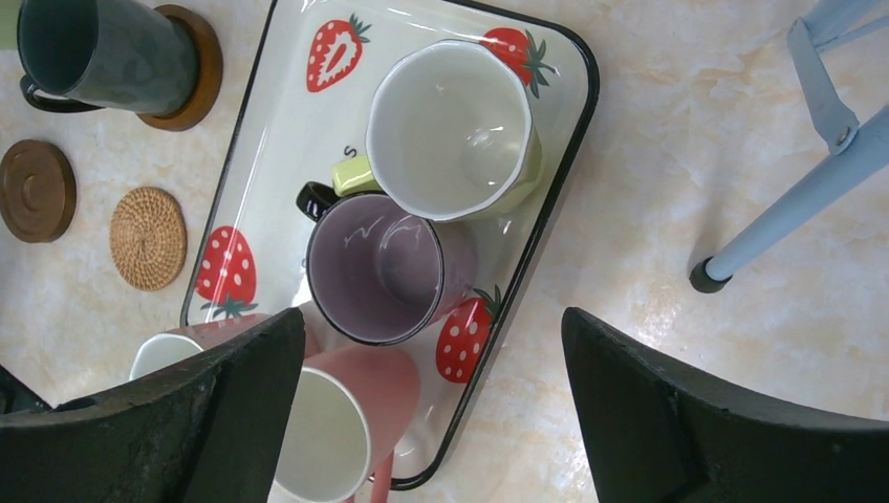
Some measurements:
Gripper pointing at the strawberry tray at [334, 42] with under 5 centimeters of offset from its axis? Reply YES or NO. NO
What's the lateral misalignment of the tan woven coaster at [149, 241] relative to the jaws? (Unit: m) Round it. About 0.28 meters to the left.
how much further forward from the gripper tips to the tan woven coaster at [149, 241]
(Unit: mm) It's 207 millimeters.
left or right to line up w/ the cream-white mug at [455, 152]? Pretty sure it's right.
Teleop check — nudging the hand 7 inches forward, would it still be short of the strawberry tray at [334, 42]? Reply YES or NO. YES
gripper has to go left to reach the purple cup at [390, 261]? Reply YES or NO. YES
